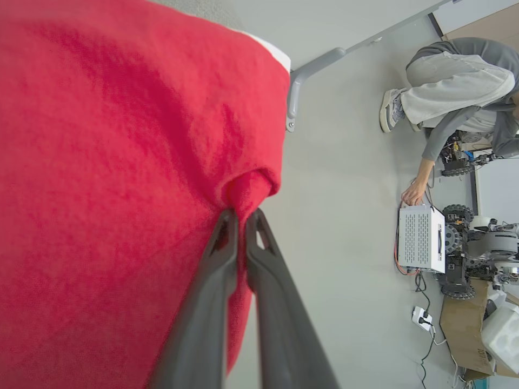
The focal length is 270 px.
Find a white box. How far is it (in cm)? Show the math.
Pixel: (420, 237)
Opposite edges: (420, 269), (422, 204)
Apparent span = √((422 − 420)² + (269 − 204)²) = 65 px
Real span ≈ 34.0 cm
Depth = focal length × real span ÷ apparent span = 270 × 34.0 ÷ 65 = 141.2 cm
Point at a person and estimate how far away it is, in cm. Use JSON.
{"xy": [468, 92], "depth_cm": 124.2}
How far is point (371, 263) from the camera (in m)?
1.298
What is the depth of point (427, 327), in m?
1.623
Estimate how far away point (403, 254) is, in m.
1.432
